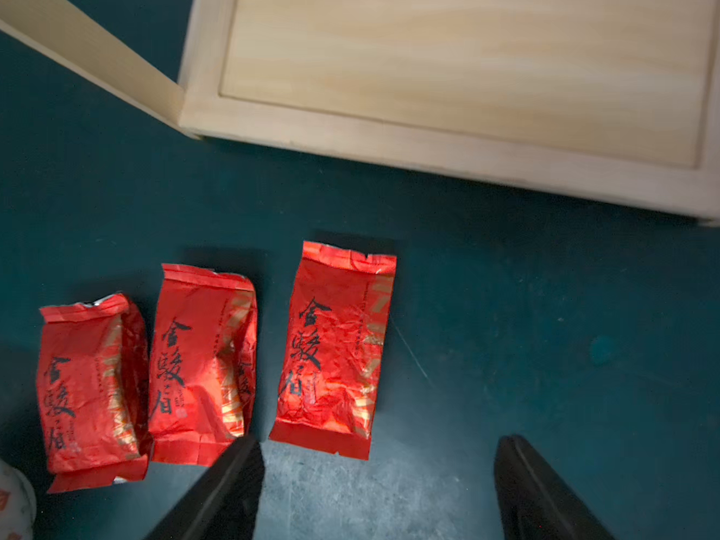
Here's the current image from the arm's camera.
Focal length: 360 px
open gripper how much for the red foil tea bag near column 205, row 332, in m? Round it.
0.06 metres
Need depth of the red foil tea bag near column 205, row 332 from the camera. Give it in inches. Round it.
8 inches
